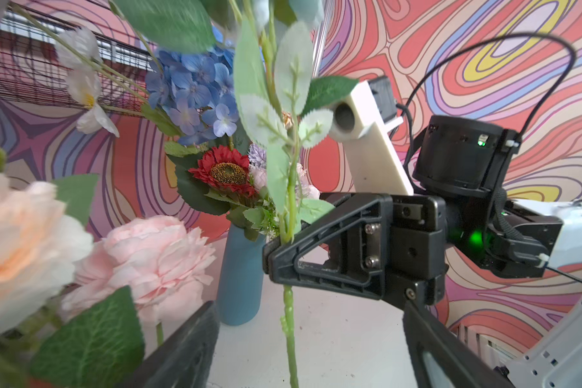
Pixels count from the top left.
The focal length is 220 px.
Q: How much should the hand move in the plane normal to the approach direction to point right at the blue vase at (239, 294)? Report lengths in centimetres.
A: Left: 14 cm / down: 29 cm
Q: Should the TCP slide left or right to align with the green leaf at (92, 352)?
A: Left
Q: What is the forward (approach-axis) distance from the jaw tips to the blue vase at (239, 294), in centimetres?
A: About 25 cm
